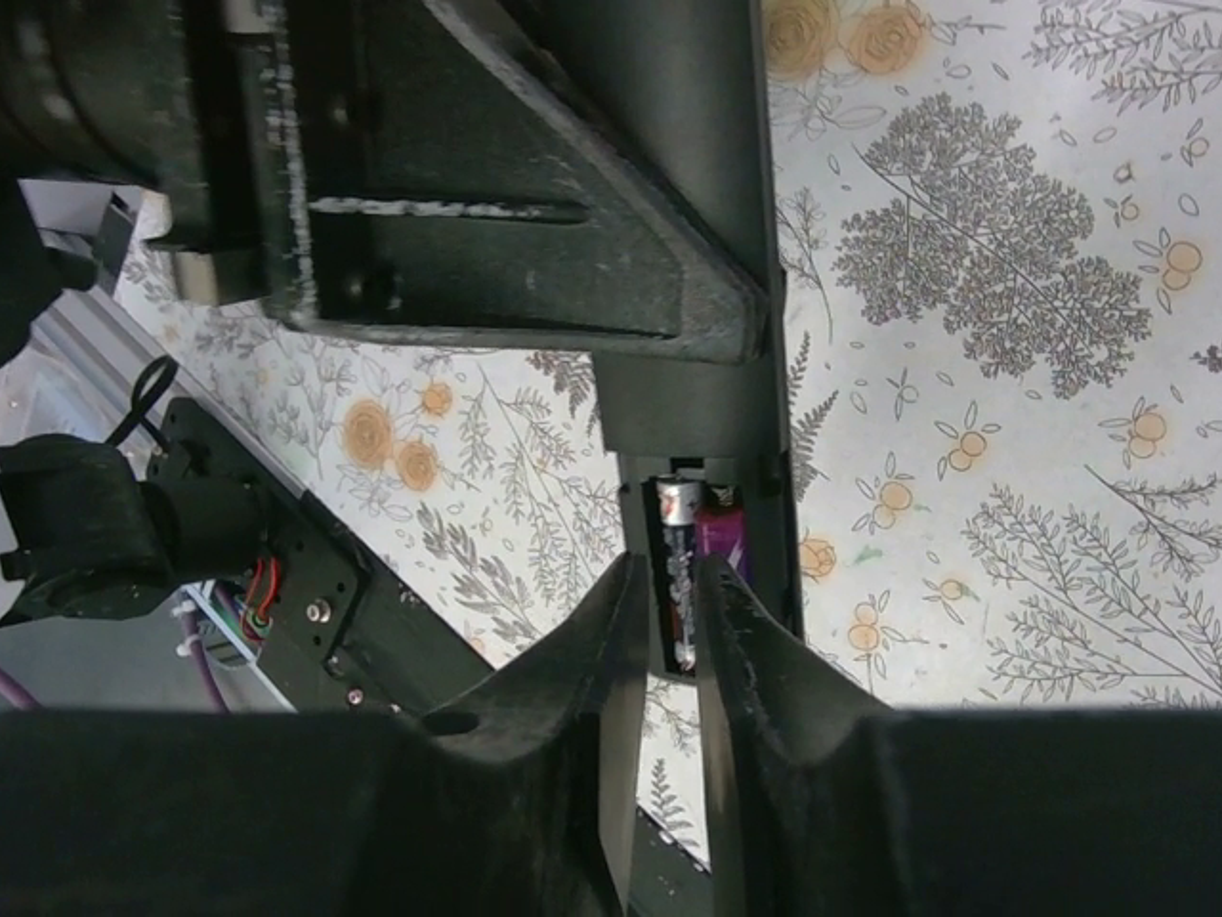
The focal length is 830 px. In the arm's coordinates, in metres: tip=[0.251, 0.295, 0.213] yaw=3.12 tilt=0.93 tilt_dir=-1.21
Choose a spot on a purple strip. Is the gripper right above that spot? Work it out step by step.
Purple strip: at (726, 532)
Where the gripper would land: (910, 494)
Error right in the image ≈ 0.002 m
Error up in the image ≈ 0.005 m, ignoring height (the point only appears below the landing spot because of the viewpoint)
Image right, in the arm's axes = (cos(yaw), sin(yaw)) = (cos(3.12), sin(3.12)) = (-1.000, 0.022)
Image up, in the arm's axes = (-sin(yaw), cos(yaw)) = (-0.022, -1.000)
Move = error right * image right + error up * image up = 0.002 * (-1.000, 0.022) + 0.005 * (-0.022, -1.000) = (-0.002, -0.005) m
Goal = tip + move = (0.251, 0.295) + (-0.002, -0.005) = (0.249, 0.290) m
Length of the move = sqrt((-0.002)^2 + (-0.005)^2) = 0.005 m
Lined up (within 0.02 m)? 0.005 < 0.02, so yes
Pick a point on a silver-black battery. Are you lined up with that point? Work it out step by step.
Silver-black battery: at (676, 564)
Where the gripper would land: (910, 494)
Error right in the image ≈ -0.009 m
Error up in the image ≈ -0.002 m
Image right, in the arm's axes = (cos(yaw), sin(yaw)) = (cos(3.12), sin(3.12)) = (-1.000, 0.022)
Image up, in the arm's axes = (-sin(yaw), cos(yaw)) = (-0.022, -1.000)
Move = error right * image right + error up * image up = -0.009 * (-1.000, 0.022) + (-0.002) * (-0.022, -1.000) = (0.009, 0.002) m
Goal = tip + move = (0.251, 0.295) + (0.009, 0.002) = (0.260, 0.297) m
Length of the move = sqrt(0.009^2 + 0.002^2) = 0.009 m
Lined up (within 0.02 m)? 0.009 < 0.02, so yes
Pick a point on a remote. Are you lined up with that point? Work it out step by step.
Remote: at (676, 409)
Where the gripper would land: (910, 494)
Error right in the image ≈ -0.004 m
Error up in the image ≈ 0.029 m
Image right, in the arm's axes = (cos(yaw), sin(yaw)) = (cos(3.12), sin(3.12)) = (-1.000, 0.022)
Image up, in the arm's axes = (-sin(yaw), cos(yaw)) = (-0.022, -1.000)
Move = error right * image right + error up * image up = -0.004 * (-1.000, 0.022) + 0.029 * (-0.022, -1.000) = (0.003, -0.029) m
Goal = tip + move = (0.251, 0.295) + (0.003, -0.029) = (0.254, 0.266) m
Length of the move = sqrt(0.003^2 + (-0.029)^2) = 0.029 m
Lined up (within 0.02 m)? 0.029 >= 0.02, so no
